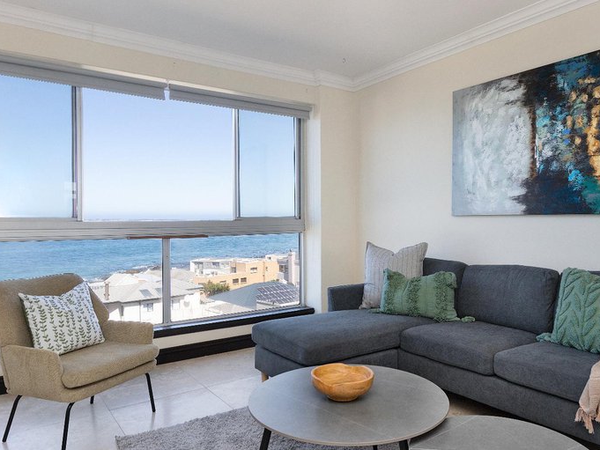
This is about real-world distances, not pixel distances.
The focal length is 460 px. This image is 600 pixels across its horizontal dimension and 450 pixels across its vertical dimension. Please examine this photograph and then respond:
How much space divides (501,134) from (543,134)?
0.33 meters

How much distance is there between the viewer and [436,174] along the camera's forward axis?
3956 millimetres

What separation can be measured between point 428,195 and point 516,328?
1.46m

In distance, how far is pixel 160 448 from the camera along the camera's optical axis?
2404mm

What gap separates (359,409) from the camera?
73.6 inches

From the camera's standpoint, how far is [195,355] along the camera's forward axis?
4051mm

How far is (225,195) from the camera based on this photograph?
172 inches

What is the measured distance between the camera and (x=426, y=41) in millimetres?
3770

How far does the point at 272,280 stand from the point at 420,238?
1.56 m

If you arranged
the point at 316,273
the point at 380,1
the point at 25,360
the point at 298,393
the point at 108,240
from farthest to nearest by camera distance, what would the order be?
1. the point at 316,273
2. the point at 108,240
3. the point at 380,1
4. the point at 25,360
5. the point at 298,393

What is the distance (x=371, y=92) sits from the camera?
4.67m

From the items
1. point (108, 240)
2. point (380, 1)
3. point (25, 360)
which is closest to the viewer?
point (25, 360)

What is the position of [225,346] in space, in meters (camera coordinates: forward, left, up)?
(4.20, 0.68, -1.11)

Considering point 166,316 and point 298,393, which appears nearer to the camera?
point 298,393

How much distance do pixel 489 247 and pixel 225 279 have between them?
2.41 m

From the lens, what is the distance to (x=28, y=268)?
3521 millimetres

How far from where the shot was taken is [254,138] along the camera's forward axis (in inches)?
179

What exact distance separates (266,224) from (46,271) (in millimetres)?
1908

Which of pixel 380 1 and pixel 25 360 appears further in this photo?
pixel 380 1

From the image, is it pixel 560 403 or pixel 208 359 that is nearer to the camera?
pixel 560 403

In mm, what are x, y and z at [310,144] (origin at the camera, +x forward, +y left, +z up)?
(4778, -115, 842)

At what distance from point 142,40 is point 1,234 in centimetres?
182

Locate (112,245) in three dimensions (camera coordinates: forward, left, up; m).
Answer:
(3.81, 1.53, -0.17)
